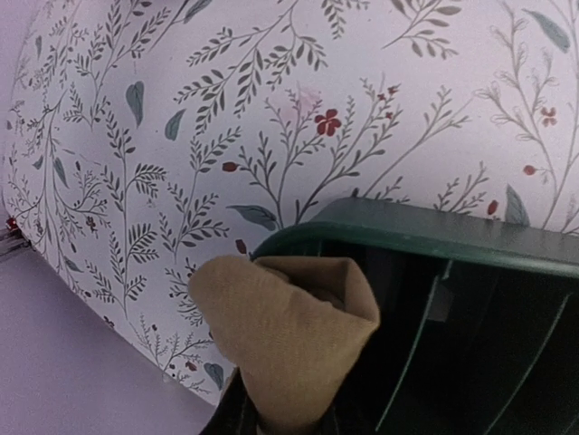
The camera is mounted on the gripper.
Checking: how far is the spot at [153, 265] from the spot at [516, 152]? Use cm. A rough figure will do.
25 cm
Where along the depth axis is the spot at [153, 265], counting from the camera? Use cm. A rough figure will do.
22 cm
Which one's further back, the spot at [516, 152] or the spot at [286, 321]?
The spot at [516, 152]
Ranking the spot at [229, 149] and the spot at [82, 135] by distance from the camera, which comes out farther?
The spot at [82, 135]
